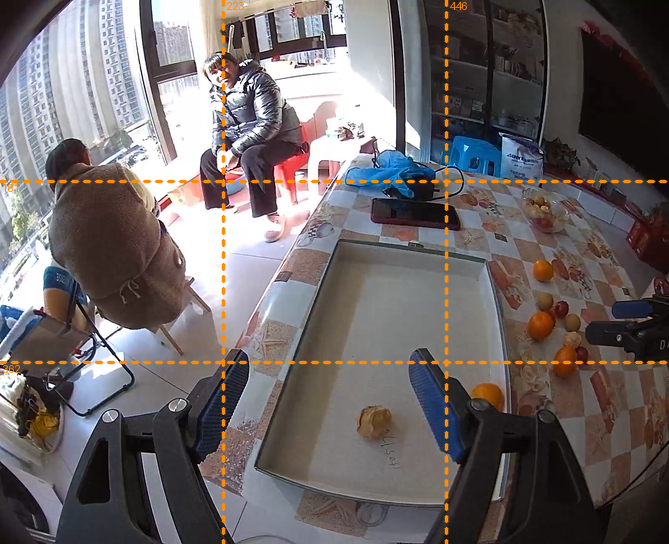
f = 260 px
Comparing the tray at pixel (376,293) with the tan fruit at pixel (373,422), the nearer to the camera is the tan fruit.
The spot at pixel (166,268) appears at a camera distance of 704mm.
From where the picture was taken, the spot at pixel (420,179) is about 455mm away.
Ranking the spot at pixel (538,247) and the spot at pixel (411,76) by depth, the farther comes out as the spot at pixel (411,76).
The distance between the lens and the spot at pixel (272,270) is 1199mm.
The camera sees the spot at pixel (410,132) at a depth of 1323mm.
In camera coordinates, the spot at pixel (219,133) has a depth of 1193mm.
